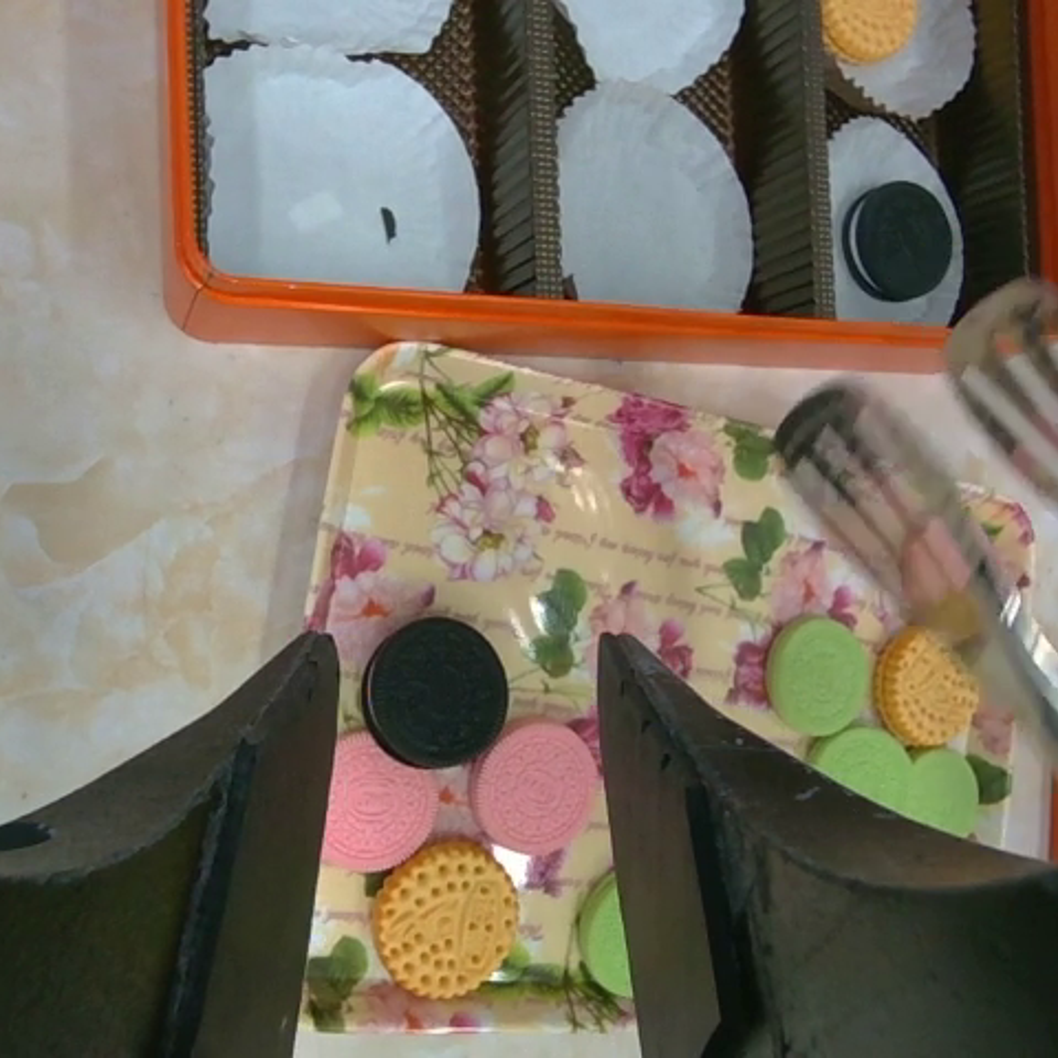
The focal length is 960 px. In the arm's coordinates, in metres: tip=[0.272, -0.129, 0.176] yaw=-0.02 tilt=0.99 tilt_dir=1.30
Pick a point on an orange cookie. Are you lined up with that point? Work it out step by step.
Orange cookie: at (446, 909)
Going straight down, the gripper lands at: (281, 624)
Gap right in the image ≈ 0.053 m
Gap up in the image ≈ -0.089 m
Image right, in the arm's axes = (cos(yaw), sin(yaw)) = (cos(-0.02), sin(-0.02)) = (1.000, -0.020)
Image up, in the arm's axes = (-sin(yaw), cos(yaw)) = (0.020, 1.000)
Move = gap right × image right + gap up × image up = 0.053 × (1.000, -0.020) + (-0.089) × (0.020, 1.000) = (0.051, -0.090) m
Goal = tip + move = (0.272, -0.129) + (0.051, -0.090) = (0.323, -0.219) m
Length of the move = √(0.051² + (-0.090)²) = 0.103 m
Lined up (within 0.02 m)? 0.103 ≥ 0.02, so no
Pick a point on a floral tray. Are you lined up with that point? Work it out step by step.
Floral tray: at (563, 512)
Going straight down, the gripper lands at: (281, 624)
Gap right in the image ≈ 0.096 m
Gap up in the image ≈ 0.039 m
Image right, in the arm's axes = (cos(yaw), sin(yaw)) = (cos(-0.02), sin(-0.02)) = (1.000, -0.020)
Image up, in the arm's axes = (-sin(yaw), cos(yaw)) = (0.020, 1.000)
Move = gap right × image right + gap up × image up = 0.096 × (1.000, -0.020) + 0.039 × (0.020, 1.000) = (0.097, 0.037) m
Goal = tip + move = (0.272, -0.129) + (0.097, 0.037) = (0.369, -0.092) m
Length of the move = √(0.097² + 0.037²) = 0.104 m
Lined up (within 0.02 m)? 0.104 ≥ 0.02, so no
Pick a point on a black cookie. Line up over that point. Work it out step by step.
Black cookie: at (433, 688)
Going straight down, the gripper lands at: (281, 624)
Gap right in the image ≈ 0.044 m
Gap up in the image ≈ -0.019 m
Image right, in the arm's axes = (cos(yaw), sin(yaw)) = (cos(-0.02), sin(-0.02)) = (1.000, -0.020)
Image up, in the arm's axes = (-sin(yaw), cos(yaw)) = (0.020, 1.000)
Move = gap right × image right + gap up × image up = 0.044 × (1.000, -0.020) + (-0.019) × (0.020, 1.000) = (0.044, -0.020) m
Goal = tip + move = (0.272, -0.129) + (0.044, -0.020) = (0.316, -0.149) m
Length of the move = √(0.044² + (-0.020)²) = 0.048 m
Lined up already (within 0.02 m)? 0.048 ≥ 0.02, so no
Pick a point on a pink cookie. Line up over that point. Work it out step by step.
Pink cookie: at (536, 772)
Going straight down, the gripper lands at: (281, 624)
Gap right in the image ≈ 0.084 m
Gap up in the image ≈ -0.048 m
Image right, in the arm's axes = (cos(yaw), sin(yaw)) = (cos(-0.02), sin(-0.02)) = (1.000, -0.020)
Image up, in the arm's axes = (-sin(yaw), cos(yaw)) = (0.020, 1.000)
Move = gap right × image right + gap up × image up = 0.084 × (1.000, -0.020) + (-0.048) × (0.020, 1.000) = (0.083, -0.050) m
Goal = tip + move = (0.272, -0.129) + (0.083, -0.050) = (0.355, -0.179) m
Length of the move = √(0.083² + (-0.050)²) = 0.097 m
Lined up already (within 0.02 m)? 0.097 ≥ 0.02, so no
